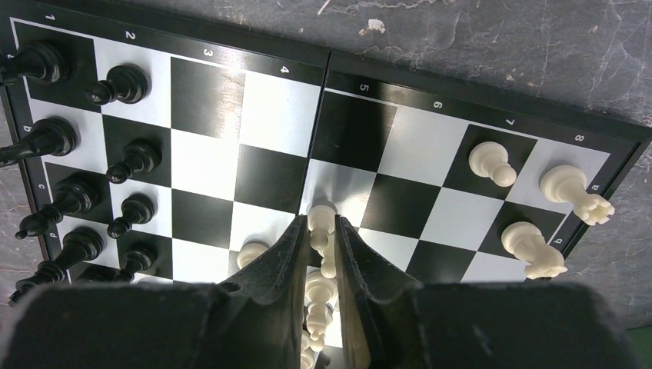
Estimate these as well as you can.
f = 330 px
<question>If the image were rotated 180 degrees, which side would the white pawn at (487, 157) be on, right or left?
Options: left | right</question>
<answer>left</answer>
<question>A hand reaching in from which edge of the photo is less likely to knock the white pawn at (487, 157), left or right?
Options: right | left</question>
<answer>left</answer>
